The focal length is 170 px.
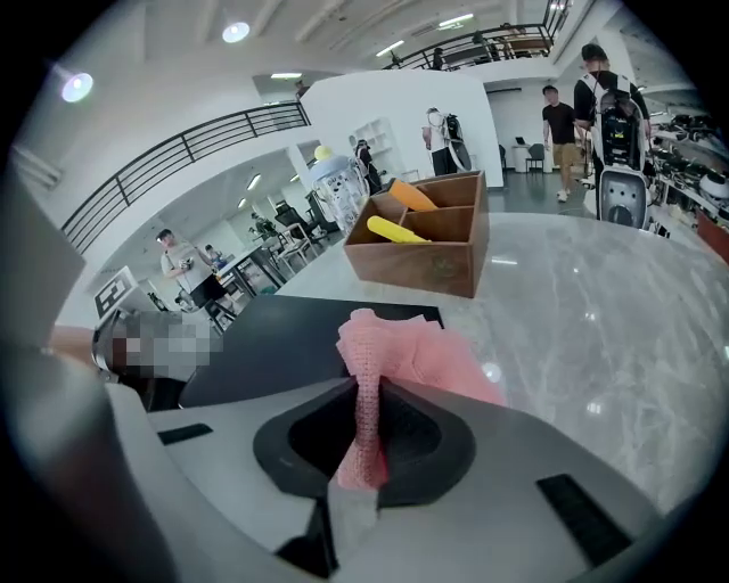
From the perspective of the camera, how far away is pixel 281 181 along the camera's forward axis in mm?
3765

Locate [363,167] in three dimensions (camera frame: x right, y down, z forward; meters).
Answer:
(-0.051, -2.272, 2.729)

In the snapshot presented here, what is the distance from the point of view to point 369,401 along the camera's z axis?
92 mm

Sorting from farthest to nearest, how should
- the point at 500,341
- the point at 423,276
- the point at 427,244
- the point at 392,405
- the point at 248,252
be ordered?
the point at 248,252
the point at 423,276
the point at 427,244
the point at 500,341
the point at 392,405

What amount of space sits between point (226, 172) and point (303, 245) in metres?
2.514

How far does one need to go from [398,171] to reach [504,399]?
3.976 metres

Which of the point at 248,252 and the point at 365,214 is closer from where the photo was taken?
the point at 365,214

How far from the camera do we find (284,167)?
356.8cm

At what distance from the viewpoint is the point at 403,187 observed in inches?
7.72

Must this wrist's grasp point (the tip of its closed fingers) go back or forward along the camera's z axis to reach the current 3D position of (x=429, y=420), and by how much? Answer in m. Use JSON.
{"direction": "back", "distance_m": 0.051}

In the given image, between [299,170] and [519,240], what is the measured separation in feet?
15.358

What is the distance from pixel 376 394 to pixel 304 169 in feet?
15.867

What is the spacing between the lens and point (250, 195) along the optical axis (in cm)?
354.0

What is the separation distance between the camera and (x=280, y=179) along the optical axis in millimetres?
3721

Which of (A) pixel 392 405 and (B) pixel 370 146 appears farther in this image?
(B) pixel 370 146

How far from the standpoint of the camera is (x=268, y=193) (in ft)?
12.327

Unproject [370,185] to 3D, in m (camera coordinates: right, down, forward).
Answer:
(0.075, -2.002, 2.891)

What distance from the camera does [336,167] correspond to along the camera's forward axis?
287mm

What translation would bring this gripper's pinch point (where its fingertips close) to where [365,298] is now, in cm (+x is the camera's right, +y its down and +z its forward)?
(0.4, -4.3, 15.3)

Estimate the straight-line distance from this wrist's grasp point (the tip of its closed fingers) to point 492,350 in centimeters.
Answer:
12.4

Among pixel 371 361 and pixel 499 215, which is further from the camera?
pixel 499 215

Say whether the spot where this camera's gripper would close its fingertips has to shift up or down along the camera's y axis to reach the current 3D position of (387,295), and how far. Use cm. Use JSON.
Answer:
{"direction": "up", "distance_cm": 4.8}

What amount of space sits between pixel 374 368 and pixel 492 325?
0.435ft

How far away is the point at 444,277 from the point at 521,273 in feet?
0.353

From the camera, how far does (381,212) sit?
303 millimetres

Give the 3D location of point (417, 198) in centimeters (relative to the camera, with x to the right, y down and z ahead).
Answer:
(6.6, -12.2, 20.2)

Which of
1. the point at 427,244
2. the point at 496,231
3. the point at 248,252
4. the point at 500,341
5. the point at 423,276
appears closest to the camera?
the point at 500,341
